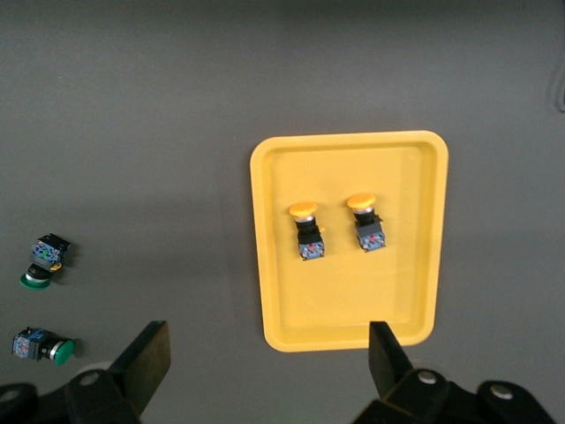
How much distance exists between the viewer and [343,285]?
21.37 inches

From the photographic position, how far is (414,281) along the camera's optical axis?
1.773 feet

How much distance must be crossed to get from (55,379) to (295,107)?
614 millimetres

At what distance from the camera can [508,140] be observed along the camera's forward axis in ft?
1.584

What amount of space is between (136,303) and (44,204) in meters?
0.203

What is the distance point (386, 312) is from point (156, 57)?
508 mm

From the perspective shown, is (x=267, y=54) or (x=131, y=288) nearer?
(x=267, y=54)

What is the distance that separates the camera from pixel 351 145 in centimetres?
46.3

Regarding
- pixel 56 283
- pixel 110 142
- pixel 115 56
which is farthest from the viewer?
pixel 56 283

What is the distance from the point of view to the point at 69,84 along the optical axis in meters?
0.456

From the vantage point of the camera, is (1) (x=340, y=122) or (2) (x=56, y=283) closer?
(1) (x=340, y=122)

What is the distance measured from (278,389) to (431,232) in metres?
0.378

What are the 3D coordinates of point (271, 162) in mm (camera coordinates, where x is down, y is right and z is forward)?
(-71, -19, 482)

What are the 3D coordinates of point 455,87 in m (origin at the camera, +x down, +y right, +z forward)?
(-0.171, 0.232, 0.462)

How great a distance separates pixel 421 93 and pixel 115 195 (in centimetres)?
45.9

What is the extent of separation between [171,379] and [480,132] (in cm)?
63.4

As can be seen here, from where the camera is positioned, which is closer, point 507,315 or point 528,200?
point 528,200

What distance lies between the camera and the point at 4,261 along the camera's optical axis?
0.527 meters

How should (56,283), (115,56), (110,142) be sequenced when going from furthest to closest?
(56,283) → (110,142) → (115,56)

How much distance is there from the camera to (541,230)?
522mm

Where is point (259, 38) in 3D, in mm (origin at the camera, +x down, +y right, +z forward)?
(-228, -33, 443)

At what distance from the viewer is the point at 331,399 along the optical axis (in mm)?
610

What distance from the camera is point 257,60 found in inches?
17.73
